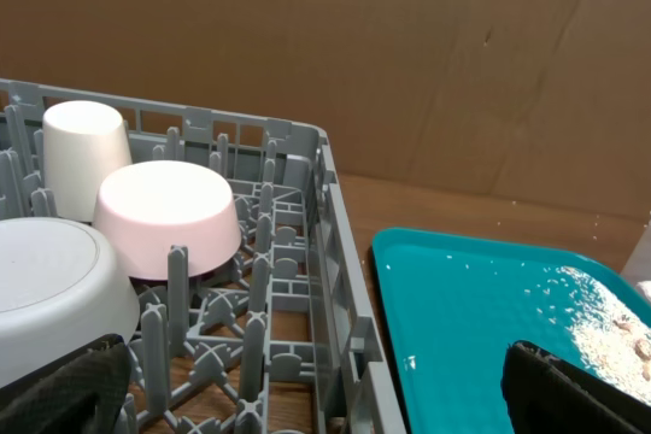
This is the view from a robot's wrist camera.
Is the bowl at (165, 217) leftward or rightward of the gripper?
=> Left
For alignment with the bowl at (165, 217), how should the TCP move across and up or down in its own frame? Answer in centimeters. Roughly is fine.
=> Left by 11 centimeters and down by 5 centimeters
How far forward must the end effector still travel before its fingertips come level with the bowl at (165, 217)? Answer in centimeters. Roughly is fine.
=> Roughly 17 centimeters
